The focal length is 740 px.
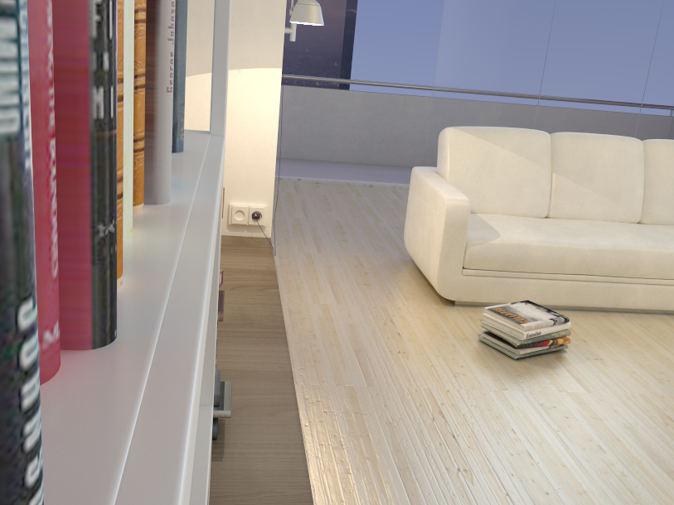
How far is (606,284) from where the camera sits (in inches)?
152

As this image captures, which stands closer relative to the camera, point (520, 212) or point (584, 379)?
point (584, 379)

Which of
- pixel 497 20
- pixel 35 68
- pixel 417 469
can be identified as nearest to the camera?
pixel 35 68

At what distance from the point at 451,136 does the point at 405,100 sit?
3.63 m

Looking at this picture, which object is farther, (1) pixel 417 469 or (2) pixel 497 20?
(2) pixel 497 20

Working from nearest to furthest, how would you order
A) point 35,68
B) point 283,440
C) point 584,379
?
point 35,68 < point 283,440 < point 584,379

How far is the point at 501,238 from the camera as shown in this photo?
374cm

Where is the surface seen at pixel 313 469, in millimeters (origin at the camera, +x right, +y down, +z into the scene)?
(-71, 663, 2222)

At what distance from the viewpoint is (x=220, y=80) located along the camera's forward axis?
3.64 feet

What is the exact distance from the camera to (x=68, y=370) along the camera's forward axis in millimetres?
331

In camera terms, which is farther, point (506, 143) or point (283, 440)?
point (506, 143)

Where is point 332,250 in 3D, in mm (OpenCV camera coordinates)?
(-32, -12, 4602)

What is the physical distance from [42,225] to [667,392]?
314cm

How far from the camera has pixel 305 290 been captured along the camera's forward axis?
12.5 ft

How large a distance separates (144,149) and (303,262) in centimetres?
367

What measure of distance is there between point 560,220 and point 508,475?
2283 mm

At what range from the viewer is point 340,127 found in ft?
25.3

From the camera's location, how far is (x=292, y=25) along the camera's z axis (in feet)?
13.1

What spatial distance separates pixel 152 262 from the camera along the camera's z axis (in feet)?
1.62

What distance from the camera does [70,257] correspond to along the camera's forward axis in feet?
1.11

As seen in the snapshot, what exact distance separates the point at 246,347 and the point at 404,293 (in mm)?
1447

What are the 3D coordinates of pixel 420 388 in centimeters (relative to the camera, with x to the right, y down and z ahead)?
(32, 53, 283)

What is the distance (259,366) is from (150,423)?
2.25 meters
